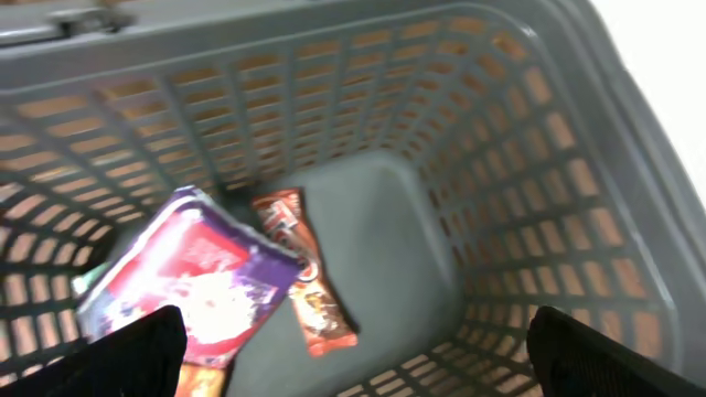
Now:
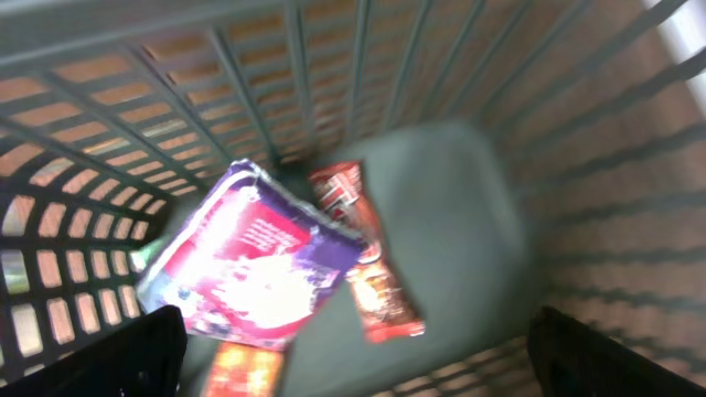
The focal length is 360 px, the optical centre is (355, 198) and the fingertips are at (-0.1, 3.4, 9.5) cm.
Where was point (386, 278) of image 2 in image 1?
[321, 295]
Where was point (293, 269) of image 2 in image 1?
[233, 285]
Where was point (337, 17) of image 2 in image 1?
[267, 67]
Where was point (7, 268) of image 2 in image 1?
out of view
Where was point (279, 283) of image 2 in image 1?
[220, 299]
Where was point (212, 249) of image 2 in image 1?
[155, 268]
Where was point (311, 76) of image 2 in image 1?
[249, 113]
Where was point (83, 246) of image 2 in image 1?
[24, 270]
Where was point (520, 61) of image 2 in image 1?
[432, 100]
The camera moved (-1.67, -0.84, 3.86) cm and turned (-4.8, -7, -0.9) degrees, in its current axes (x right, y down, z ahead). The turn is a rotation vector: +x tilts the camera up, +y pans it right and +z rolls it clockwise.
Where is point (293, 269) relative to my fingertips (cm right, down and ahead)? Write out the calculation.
Match in image 1: (233, 285)
Lens distortion: small
With the camera's turn undone = (233, 285) rotated by (4.8, 7, 0.9) degrees = (281, 250)
Parallax in y = 250 - 269 = -19 px
Pixels from centre = 250 - 198 = 52 px
Depth = (focal length * move down - pixels from centre * move ahead) / parallax = (360 * (-0.84) - 52 * 3.86) / (-19) = (-302.4 - 200.72) / (-19) = -503.12 / (-19) = 26.5 cm
Right of the camera = (x - centre x) * depth / focal length = (293 - 355) * 26.5 / 360 = -4.6 cm
Down from the camera = (y - centre y) * depth / focal length = (269 - 198) * 26.5 / 360 = 5.2 cm
From the fingertips = (right, down, depth) - fingertips = (-4.6, 5.2, 26.5) - (-0.1, 3.4, 9.5) = (-4.5, 1.8, 17.0) cm
Would closing now pinch that exact spot? no
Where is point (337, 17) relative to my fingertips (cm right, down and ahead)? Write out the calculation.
Match in image 1: (267, 67)
Lens distortion: small
With the camera's turn undone = (267, 67) rotated by (4.8, 7, 0.9) degrees = (313, 34)
Parallax in x = 313 - 337 = -24 px
Pixels from centre = 313 - 355 = -42 px
Depth = (focal length * move right - pixels from centre * move ahead) / parallax = (360 * (-1.67) - (-42) * 3.86) / (-24) = (-601.2 - (-162.12)) / (-24) = -439.08 / (-24) = 18.3 cm
Right of the camera = (x - centre x) * depth / focal length = (337 - 355) * 18.3 / 360 = -0.9 cm
Down from the camera = (y - centre y) * depth / focal length = (17 - 198) * 18.3 / 360 = -9.2 cm
From the fingertips = (right, down, depth) - fingertips = (-0.9, -9.2, 18.3) - (-0.1, 3.4, 9.5) = (-0.8, -12.6, 8.8) cm
Would closing now pinch that exact spot? no
